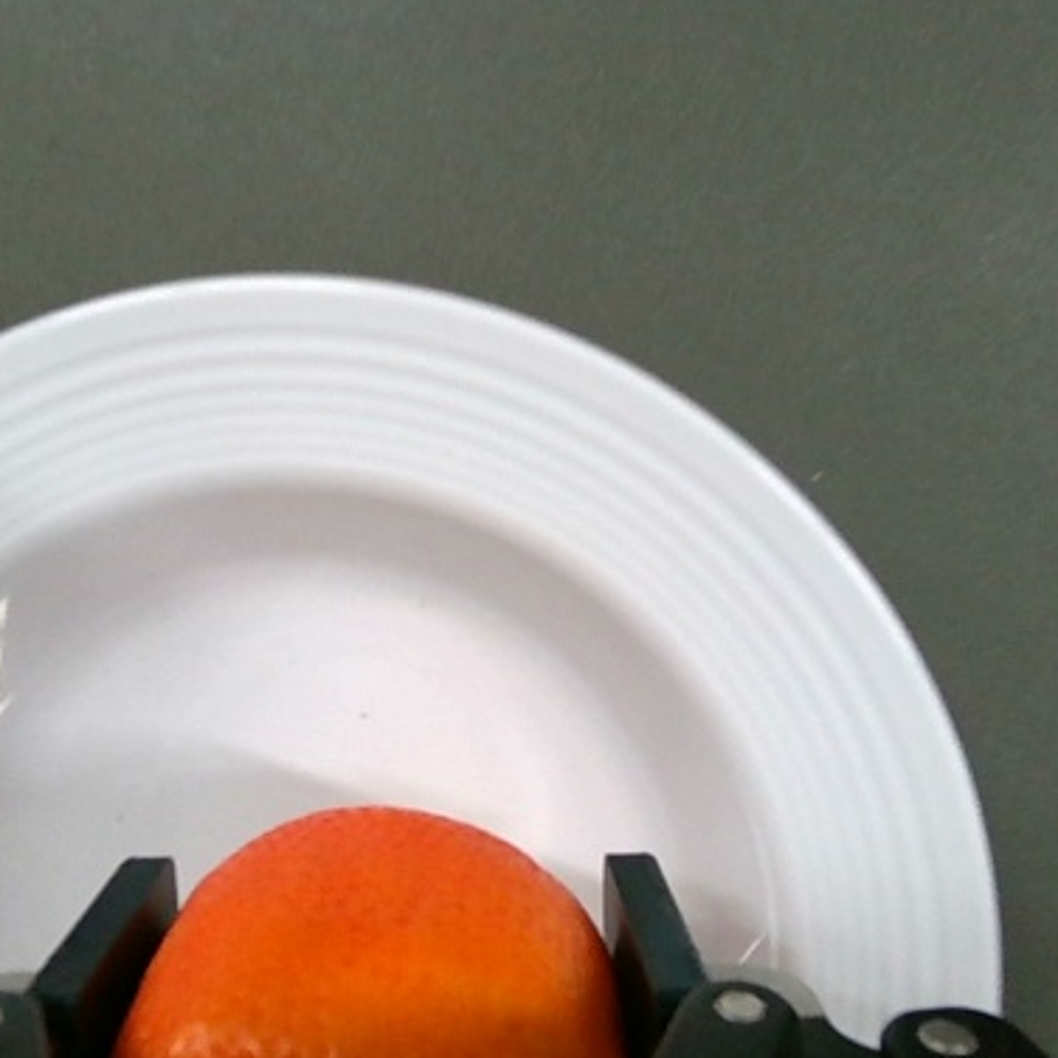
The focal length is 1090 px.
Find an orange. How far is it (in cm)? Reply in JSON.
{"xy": [375, 1011], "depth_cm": 11.1}
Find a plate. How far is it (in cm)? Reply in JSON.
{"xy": [206, 561], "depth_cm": 18.7}
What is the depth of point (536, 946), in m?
0.124
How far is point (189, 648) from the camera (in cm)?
19.4
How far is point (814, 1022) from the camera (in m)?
0.113
